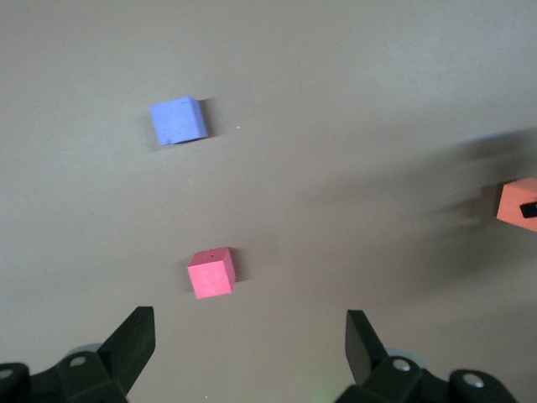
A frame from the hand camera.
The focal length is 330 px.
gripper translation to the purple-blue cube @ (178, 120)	left by 0.124 metres / up by 0.157 metres / forward by 0.320 metres
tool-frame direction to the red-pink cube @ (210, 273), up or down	down
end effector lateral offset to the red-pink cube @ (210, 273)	left by 0.089 metres
